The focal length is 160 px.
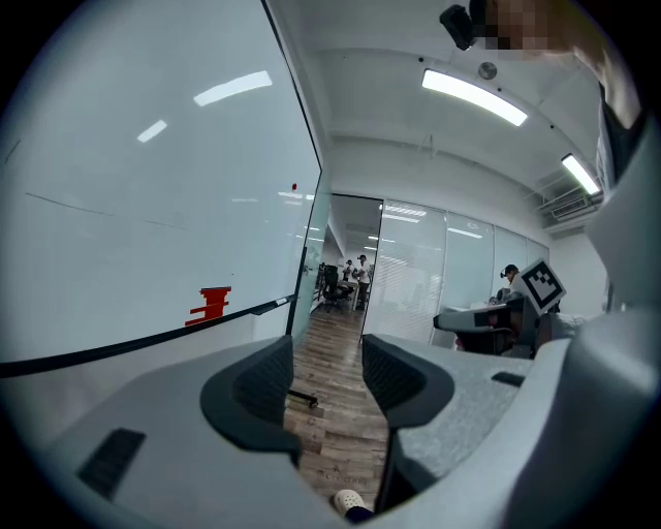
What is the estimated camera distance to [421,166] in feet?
7.571

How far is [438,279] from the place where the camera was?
216.7 centimetres

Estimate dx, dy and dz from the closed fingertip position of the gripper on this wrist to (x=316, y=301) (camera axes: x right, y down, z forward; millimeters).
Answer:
(-347, 1018, 3948)

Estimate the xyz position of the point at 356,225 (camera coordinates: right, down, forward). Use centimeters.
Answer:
(63.6, -81.6, 352.2)

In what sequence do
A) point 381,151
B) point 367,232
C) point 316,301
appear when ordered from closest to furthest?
point 381,151
point 367,232
point 316,301

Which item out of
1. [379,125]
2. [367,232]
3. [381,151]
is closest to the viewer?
[379,125]

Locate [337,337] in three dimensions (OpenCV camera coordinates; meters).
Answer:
(0.127, 1.228, 2.351)

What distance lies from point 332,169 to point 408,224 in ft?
5.316

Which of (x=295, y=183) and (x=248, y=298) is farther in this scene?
(x=295, y=183)

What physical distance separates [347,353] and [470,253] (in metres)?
2.545

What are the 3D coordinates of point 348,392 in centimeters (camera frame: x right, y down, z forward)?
(17.1, 116.7, 114.0)

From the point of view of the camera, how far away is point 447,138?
1.811 meters

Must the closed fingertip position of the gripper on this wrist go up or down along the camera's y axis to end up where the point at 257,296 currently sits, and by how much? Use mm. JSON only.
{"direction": "down", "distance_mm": 78}

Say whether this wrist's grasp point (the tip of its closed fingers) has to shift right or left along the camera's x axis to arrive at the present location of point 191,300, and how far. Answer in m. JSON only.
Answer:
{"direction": "left", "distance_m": 0.313}

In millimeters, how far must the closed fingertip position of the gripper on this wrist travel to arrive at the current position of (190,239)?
344

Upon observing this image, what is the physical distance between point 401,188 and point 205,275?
2824 mm

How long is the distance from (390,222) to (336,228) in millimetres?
1562

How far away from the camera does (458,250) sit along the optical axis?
2.149m

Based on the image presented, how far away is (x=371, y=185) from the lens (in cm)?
242.6

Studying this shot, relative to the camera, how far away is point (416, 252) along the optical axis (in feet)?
7.419

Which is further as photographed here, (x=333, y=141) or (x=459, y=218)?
(x=333, y=141)

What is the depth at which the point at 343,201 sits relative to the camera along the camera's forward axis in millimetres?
2901

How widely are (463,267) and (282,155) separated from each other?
9.576 ft

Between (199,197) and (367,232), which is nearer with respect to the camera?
(199,197)

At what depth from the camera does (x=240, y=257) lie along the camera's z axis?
42.8cm

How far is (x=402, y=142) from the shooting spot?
2130 mm

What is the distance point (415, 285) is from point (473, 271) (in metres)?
1.123
